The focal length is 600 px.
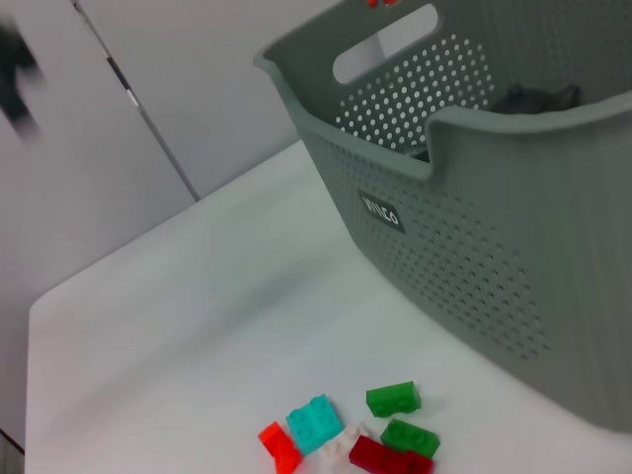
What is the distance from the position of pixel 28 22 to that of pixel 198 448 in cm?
51.0

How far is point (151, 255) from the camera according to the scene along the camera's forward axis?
732 mm

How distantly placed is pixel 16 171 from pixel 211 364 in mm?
385

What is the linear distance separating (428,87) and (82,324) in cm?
44.3

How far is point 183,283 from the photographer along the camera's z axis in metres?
0.641

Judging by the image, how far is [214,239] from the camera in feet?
2.284

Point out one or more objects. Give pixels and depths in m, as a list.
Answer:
- bin (474, 248): 0.298 m
- blocks (394, 400): 0.382 m

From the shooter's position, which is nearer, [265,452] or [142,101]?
[265,452]

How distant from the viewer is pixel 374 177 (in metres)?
0.357

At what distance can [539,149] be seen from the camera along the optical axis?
0.214 metres

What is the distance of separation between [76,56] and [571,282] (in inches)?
24.89

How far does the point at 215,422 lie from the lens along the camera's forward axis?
0.450m

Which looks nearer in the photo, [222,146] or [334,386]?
[334,386]

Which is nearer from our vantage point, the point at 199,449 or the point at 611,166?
the point at 611,166

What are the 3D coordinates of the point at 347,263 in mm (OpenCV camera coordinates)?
(23, 21, 545)

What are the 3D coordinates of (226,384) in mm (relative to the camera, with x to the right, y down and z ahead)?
(-76, 116, 480)

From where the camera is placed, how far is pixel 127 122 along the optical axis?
0.745 meters

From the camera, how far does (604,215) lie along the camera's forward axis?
22.2 cm
